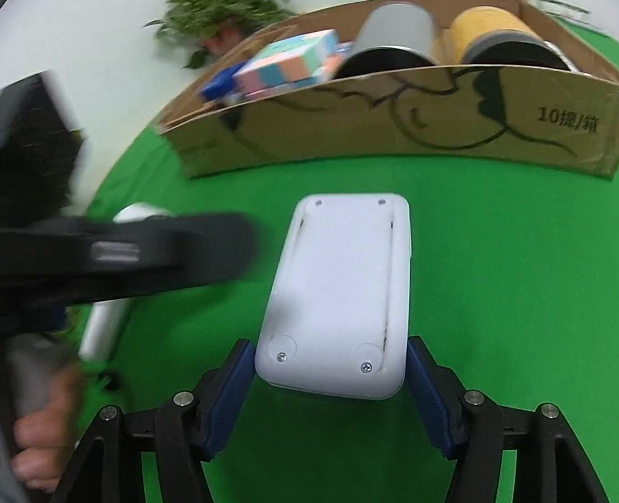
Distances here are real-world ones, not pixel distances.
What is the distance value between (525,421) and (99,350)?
11.55 inches

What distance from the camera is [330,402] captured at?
12.6 centimetres

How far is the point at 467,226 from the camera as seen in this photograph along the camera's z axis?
14.5cm

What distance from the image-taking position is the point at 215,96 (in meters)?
0.208

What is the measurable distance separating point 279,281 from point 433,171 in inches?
5.02

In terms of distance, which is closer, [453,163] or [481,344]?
[481,344]

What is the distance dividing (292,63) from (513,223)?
17.5 cm

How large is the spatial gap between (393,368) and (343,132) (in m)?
0.163

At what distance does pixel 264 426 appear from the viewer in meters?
0.131

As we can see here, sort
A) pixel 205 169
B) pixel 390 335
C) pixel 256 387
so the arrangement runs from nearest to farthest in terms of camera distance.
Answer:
pixel 390 335
pixel 256 387
pixel 205 169

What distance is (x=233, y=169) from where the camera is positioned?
267 mm

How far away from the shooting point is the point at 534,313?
4.12 inches

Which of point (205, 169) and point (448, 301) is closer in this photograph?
point (448, 301)

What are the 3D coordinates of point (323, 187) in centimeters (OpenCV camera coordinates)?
(1.0, -4.7, 20.5)

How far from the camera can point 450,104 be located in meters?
0.142

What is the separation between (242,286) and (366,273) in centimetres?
9.4

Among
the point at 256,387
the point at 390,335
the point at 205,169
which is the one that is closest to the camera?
the point at 390,335

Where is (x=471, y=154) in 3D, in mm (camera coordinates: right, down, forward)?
(112, -70, 166)

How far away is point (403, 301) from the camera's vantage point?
113 mm

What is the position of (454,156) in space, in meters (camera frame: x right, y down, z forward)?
(0.102, -0.070, 0.172)

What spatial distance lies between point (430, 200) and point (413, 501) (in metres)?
0.171

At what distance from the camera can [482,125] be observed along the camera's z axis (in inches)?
5.64
